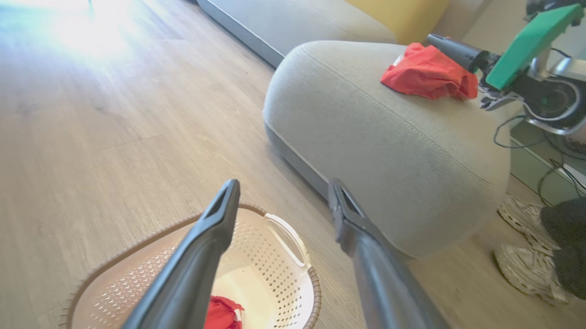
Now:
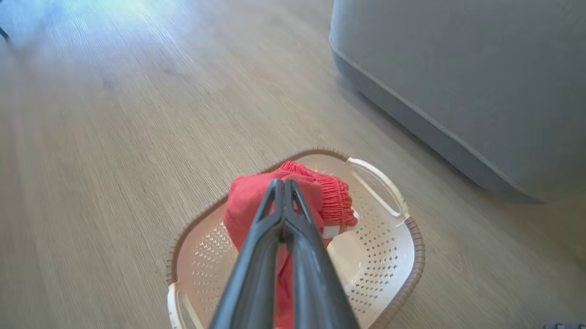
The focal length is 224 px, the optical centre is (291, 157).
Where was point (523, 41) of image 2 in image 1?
[389, 141]
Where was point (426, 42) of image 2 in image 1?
[332, 131]
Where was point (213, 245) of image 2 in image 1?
[116, 298]
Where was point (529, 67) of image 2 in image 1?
[393, 159]
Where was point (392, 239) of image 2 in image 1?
[298, 289]
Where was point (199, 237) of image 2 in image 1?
[104, 286]
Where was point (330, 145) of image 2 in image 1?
[254, 201]
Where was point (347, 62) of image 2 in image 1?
[275, 133]
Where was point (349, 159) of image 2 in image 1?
[266, 214]
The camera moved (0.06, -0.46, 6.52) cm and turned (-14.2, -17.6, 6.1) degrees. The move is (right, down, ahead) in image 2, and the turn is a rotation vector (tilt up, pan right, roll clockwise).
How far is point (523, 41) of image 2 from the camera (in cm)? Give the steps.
In image 1: (389, 141)
Lens distortion: too large to triangulate
Estimated depth ≈ 27.2 cm
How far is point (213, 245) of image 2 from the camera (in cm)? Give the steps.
In image 1: (116, 298)
Lens distortion: too large to triangulate
Estimated depth ≈ 33.2 cm
